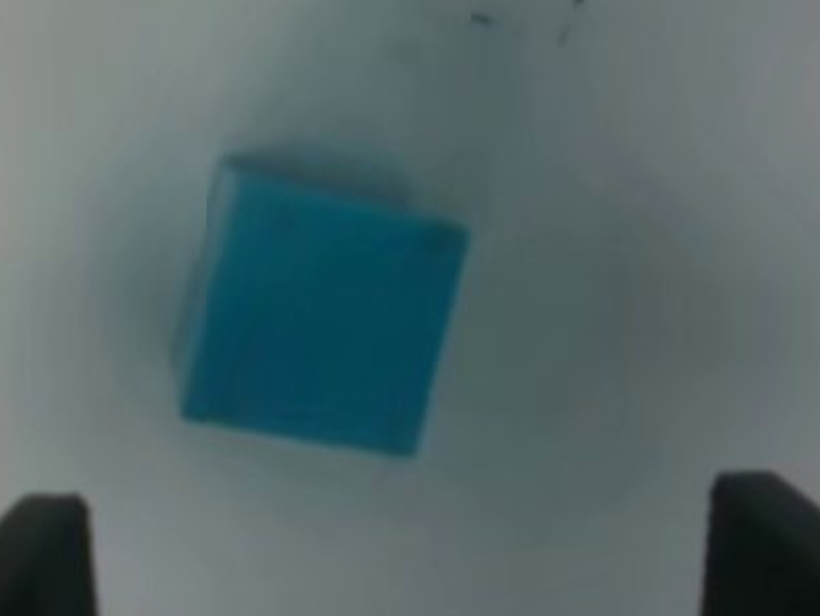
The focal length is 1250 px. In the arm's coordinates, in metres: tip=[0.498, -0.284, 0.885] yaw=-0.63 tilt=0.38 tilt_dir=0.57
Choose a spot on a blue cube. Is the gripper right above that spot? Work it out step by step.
Blue cube: at (323, 306)
Going straight down, the gripper lands at: (272, 403)
Error right in the picture: about 0.008 m
Error up in the picture: about 0.014 m
Picture right, in the arm's axes = (cos(yaw), sin(yaw)) = (cos(-0.63), sin(-0.63)) = (0.808, -0.589)
Picture up, in the arm's axes = (-sin(yaw), cos(yaw)) = (0.589, 0.808)
Move = error right * picture right + error up * picture up = 0.008 * (0.808, -0.589) + 0.014 * (0.589, 0.808) = (0.015, 0.007) m
Target = tip + move = (0.498, -0.284) + (0.015, 0.007) = (0.513, -0.277) m
Distance to move = sqrt(0.015^2 + 0.007^2) = 0.017 m
Lined up (within 0.02 m)? 0.017 < 0.02, so yes
